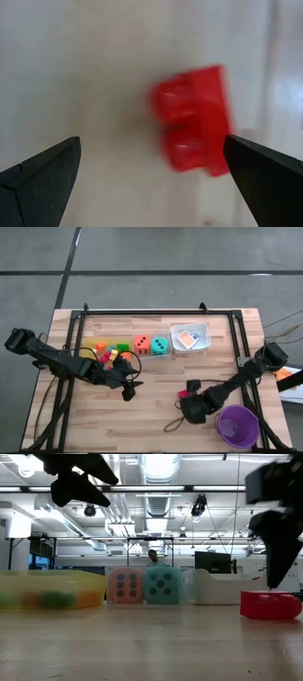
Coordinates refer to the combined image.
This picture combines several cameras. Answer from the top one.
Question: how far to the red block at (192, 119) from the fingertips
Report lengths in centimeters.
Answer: about 2.7 cm

